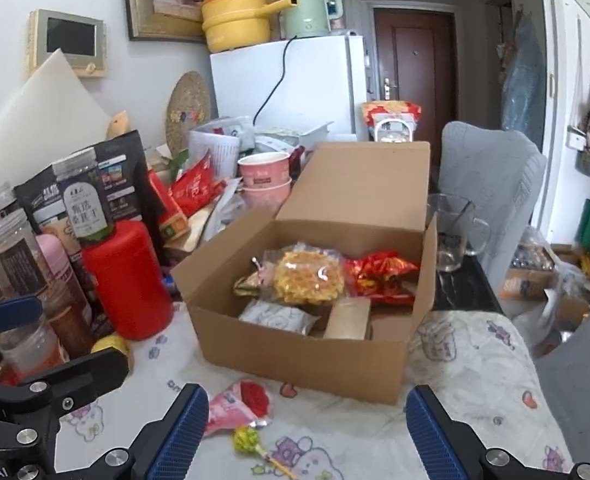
[request] how far the spot at (65, 110) from the spot at (86, 314)
Report lengths in centimeters.
[reply] approx. 40.6 cm
[request] In terms of distance to the camera, which is greater: the spot at (86, 314) or the spot at (456, 55)?
[reply] the spot at (456, 55)
[request] Give me the range from the camera to the spot at (559, 233). Report lengths in centimeters.
[reply] approx. 164.0 cm
[request] How far does the camera sit from the spot at (65, 110), in centimeters?
[reply] approx. 52.3 cm
[request] What's the depth to the spot at (128, 160), in centimeters?
[reply] approx. 47.6 cm
